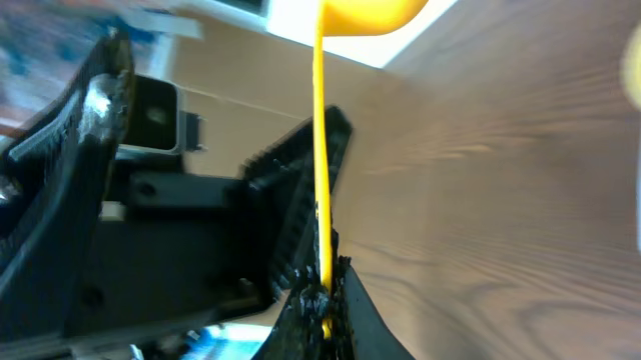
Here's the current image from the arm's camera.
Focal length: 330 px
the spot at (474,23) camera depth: 0.582 m
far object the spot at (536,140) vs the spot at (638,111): The spot at (536,140)
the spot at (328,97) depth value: 0.958 m
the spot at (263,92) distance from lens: 0.901 m
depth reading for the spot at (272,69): 0.914 m
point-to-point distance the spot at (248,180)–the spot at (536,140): 0.396 m
